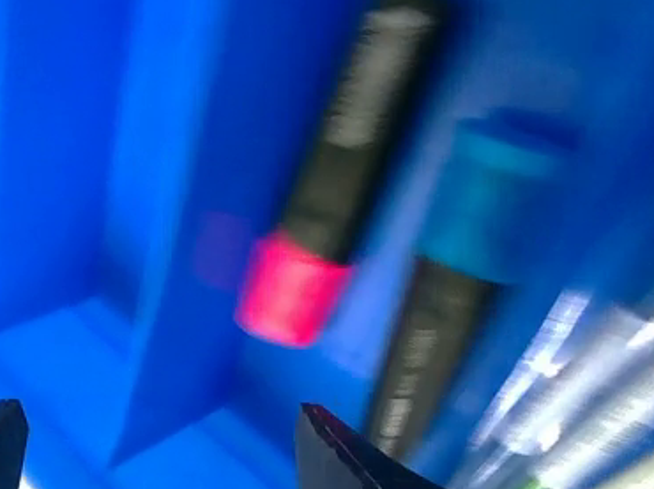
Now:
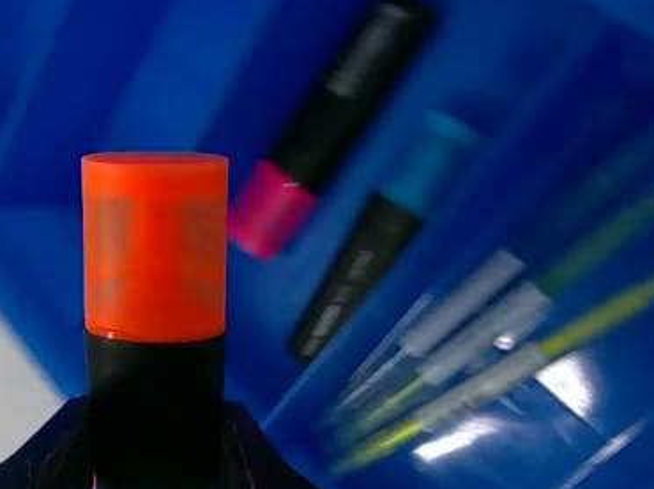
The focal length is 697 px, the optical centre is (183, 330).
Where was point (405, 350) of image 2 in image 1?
[508, 448]
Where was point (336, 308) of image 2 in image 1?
[404, 401]
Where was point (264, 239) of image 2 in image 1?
[291, 324]
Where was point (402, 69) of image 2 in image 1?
[422, 78]
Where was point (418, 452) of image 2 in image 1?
out of view
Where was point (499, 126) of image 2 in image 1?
[578, 131]
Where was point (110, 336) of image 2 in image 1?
moved
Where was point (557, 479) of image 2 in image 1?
out of view
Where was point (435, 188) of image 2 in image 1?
[500, 240]
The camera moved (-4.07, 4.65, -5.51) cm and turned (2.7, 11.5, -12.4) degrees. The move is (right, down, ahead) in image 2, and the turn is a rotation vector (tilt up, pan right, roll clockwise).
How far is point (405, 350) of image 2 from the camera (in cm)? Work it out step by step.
Match in image 1: (508, 448)
Lens distortion: small
Without the rotation = (508, 448) rotated by (-2.7, -11.5, 12.4) degrees = (320, 522)
Parallax in y = 522 - 350 = 172 px
Pixels from centre = 522 - 330 = 192 px
Depth = (focal length × move down - pixels from centre × move ahead) / parallax = (697 × 4.65 - 192 × (-5.51)) / 172 = (3241.05 - (-1057.92)) / 172 = 4298.97 / 172 = 25.0 cm
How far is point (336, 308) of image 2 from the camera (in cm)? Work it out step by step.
Match in image 1: (404, 401)
Lens distortion: small
Without the rotation = (404, 401) rotated by (-2.7, -11.5, 12.4) degrees = (237, 460)
Parallax in y = 460 - 308 = 152 px
Pixels from centre = 460 - 330 = 130 px
Depth = (focal length × move down - pixels from centre × move ahead) / parallax = (697 × 4.65 - 130 × (-5.51)) / 152 = (3241.05 - (-716.3)) / 152 = 3957.35 / 152 = 26.0 cm
